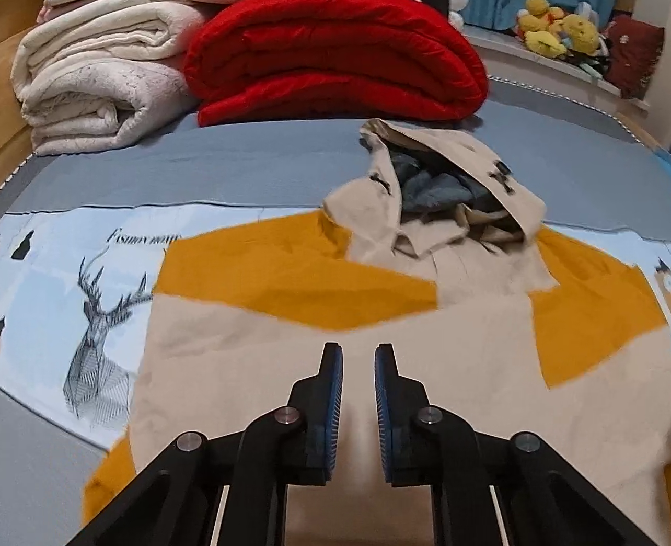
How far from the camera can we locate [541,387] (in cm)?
21.4

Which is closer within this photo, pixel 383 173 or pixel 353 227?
pixel 353 227

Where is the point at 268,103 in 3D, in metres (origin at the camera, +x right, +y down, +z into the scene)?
(-0.126, -0.307, 0.519)

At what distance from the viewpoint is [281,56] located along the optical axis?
454 millimetres

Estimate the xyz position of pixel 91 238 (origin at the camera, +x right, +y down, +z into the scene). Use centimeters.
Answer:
(-35.3, -4.7, 36.1)

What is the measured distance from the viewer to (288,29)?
1.320 feet

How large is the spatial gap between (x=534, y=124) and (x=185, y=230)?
782 millimetres

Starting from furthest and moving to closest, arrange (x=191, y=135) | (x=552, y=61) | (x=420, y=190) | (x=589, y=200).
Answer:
(x=552, y=61), (x=191, y=135), (x=589, y=200), (x=420, y=190)

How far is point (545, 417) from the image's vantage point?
0.660ft

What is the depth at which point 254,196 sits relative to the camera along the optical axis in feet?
1.337

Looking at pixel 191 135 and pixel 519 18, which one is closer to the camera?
pixel 191 135

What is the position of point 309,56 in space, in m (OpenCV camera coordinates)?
(-0.051, -0.367, 0.456)

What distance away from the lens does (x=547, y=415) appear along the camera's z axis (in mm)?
202

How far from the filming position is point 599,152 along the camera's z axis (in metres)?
0.559

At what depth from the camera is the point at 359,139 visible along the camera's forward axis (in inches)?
20.04

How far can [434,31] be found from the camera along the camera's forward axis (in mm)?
398

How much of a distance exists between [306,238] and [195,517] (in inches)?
12.01

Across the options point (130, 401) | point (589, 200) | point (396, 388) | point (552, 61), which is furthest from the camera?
point (552, 61)

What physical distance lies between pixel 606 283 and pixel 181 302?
471mm

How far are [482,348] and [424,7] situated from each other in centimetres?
56.7

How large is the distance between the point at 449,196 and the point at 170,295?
0.300 metres

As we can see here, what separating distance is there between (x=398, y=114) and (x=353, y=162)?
0.180 metres
